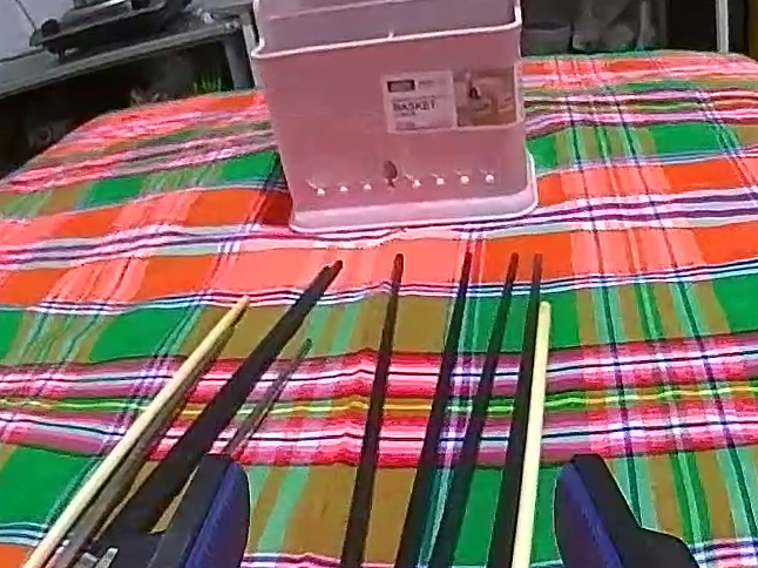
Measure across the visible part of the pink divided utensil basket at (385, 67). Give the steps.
Physical span ≈ 13.8 cm
Opposite edges: (267, 104), (518, 82)
Apparent span = sqrt((518 - 267)^2 + (104 - 82)^2) = 252 px
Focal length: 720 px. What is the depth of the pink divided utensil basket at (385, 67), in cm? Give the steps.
Depth = focal length * physical span / apparent span = 720 * 13.8 / 252 = 39.4 cm
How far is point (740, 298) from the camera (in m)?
0.29
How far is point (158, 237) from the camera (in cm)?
44.5
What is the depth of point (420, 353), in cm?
30.6
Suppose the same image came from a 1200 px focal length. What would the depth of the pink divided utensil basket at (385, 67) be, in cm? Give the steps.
Depth = focal length * physical span / apparent span = 1200 * 13.8 / 252 = 65.7 cm
